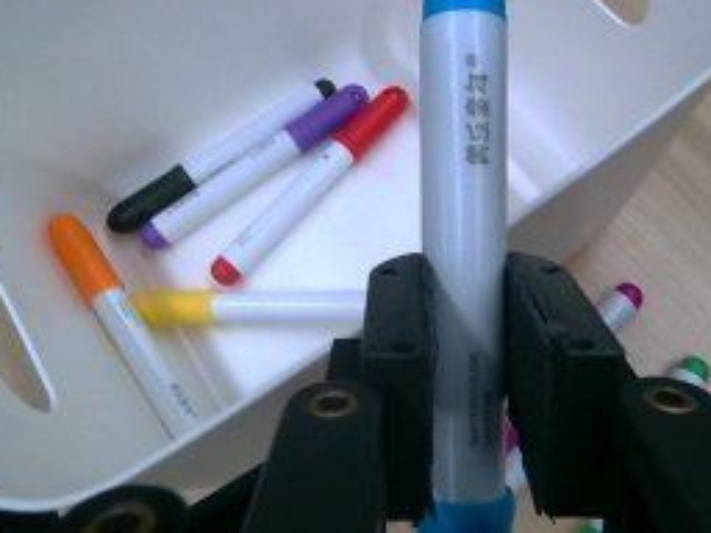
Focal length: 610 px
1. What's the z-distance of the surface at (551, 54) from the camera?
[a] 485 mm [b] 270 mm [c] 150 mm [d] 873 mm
[b] 270 mm
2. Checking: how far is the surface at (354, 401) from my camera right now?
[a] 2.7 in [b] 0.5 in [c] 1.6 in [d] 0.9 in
[a] 2.7 in
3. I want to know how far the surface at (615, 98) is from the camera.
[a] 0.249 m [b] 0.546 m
[a] 0.249 m
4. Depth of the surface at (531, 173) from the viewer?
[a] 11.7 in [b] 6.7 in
[a] 11.7 in
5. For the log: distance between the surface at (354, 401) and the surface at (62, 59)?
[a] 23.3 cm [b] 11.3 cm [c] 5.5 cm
[a] 23.3 cm
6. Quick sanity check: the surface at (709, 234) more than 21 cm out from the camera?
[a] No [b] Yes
[b] Yes
